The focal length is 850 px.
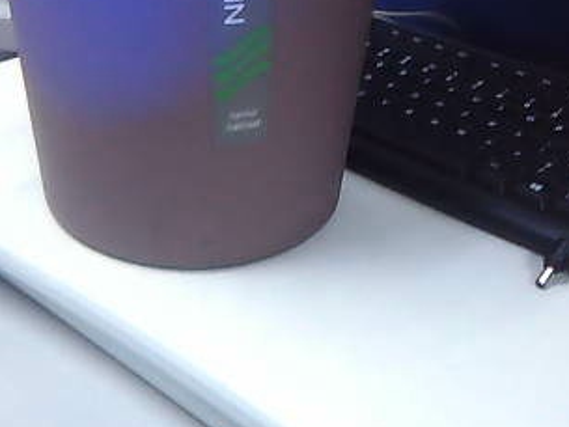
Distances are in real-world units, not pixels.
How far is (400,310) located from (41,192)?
0.212 m

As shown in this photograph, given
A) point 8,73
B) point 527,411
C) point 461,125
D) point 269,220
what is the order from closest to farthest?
point 527,411, point 269,220, point 461,125, point 8,73

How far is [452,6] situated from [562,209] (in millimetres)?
340

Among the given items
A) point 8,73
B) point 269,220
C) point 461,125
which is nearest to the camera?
point 269,220

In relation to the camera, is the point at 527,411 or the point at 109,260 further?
the point at 109,260

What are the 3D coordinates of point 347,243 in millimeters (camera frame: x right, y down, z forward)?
(34, 16, 449)

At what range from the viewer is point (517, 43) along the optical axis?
70.8 centimetres

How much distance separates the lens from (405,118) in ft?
1.709

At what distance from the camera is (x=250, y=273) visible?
1.385ft

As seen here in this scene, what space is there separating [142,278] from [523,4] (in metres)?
0.432

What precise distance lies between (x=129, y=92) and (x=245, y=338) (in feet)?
0.395

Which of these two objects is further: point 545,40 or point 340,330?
point 545,40

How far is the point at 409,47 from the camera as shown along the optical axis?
59.4 cm

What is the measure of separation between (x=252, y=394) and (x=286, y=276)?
0.268 ft

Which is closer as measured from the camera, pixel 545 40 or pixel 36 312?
pixel 36 312

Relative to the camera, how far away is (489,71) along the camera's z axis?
56.1cm

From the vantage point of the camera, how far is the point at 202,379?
0.363 metres

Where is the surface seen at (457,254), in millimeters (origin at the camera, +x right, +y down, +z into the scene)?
(91, 22, 446)

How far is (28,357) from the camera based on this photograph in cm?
42.2

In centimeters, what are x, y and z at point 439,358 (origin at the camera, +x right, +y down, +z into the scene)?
(6.9, 6.4, 37.7)

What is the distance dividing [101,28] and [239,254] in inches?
5.16

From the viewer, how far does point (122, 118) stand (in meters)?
0.371

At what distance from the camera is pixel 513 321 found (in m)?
0.401
